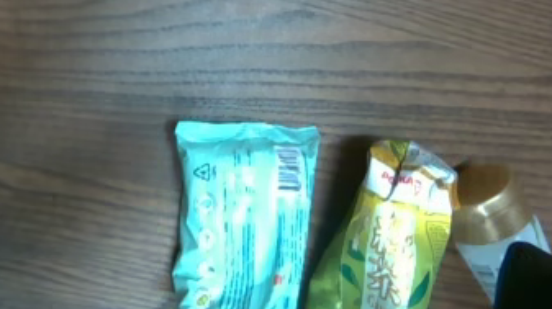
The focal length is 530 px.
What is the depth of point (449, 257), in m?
0.341
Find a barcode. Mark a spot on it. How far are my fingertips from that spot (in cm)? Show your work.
Where the fingertips would meet: at (207, 271), depth ≈ 9.5 cm
Barcode: at (287, 154), depth ≈ 29.6 cm
Ahead = object depth - fingertip depth = 29.6 - 9.5 = 20.1 cm
Right of the fingertips ≈ 4.2 cm
Down from the fingertips ≈ 0.5 cm
Straight-line distance = sqrt(ahead^2 + right^2 + down^2) = sqrt(20.1^2 + 4.2^2 + 0.5^2) = 20.5 cm
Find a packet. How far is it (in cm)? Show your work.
Position in the image: (248, 161)
Edges: (180, 237), (306, 245)
Size in pixels = sqrt((306 - 180)^2 + (245 - 237)^2) = 126 px
True size ≈ 6.9 cm
Depth = focal length * true size / size in pixels = 530 * 6.9 / 126 = 29.0 cm
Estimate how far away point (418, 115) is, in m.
0.333
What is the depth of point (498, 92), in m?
0.344
